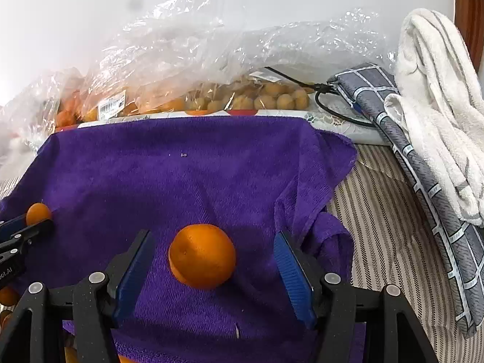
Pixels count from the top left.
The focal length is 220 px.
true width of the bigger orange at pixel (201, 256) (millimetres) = 41
